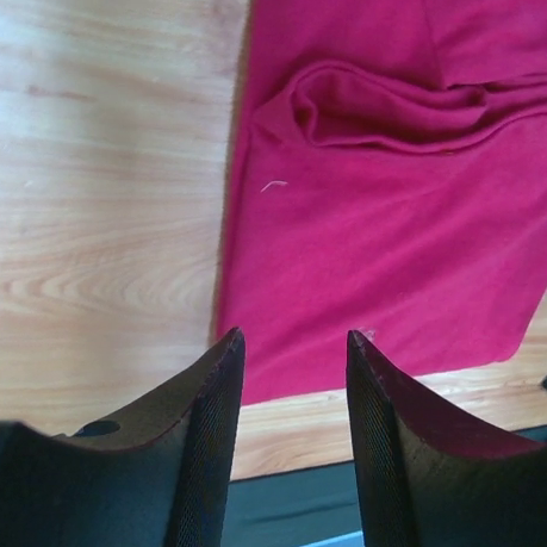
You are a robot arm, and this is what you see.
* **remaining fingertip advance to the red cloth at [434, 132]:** 0.10 metres
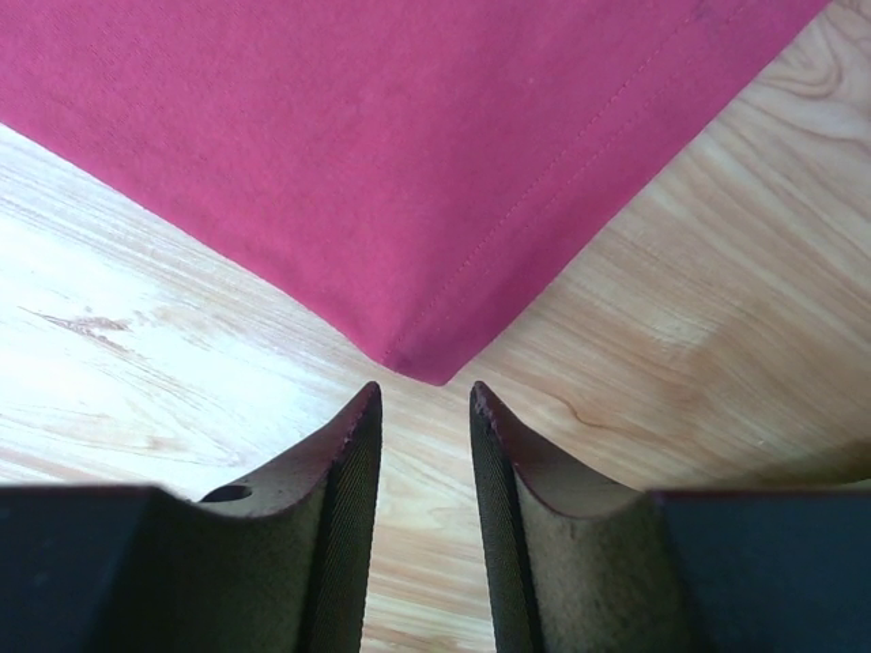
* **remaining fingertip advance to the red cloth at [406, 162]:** 0.03 metres
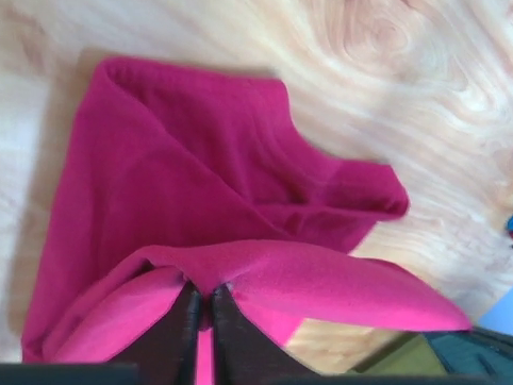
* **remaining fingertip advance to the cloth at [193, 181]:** 0.09 metres
